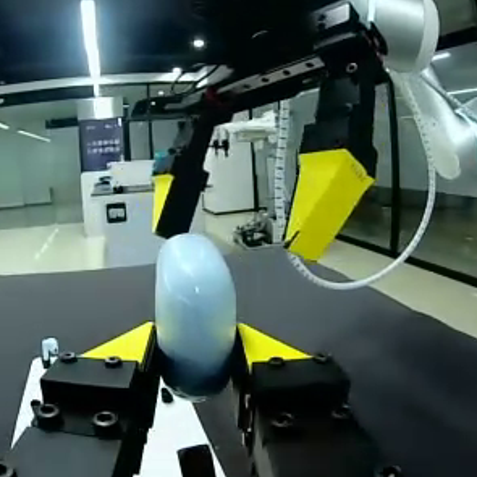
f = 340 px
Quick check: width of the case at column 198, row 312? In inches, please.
My estimate is 1.0 inches.
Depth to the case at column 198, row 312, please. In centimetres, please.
9.4 centimetres.
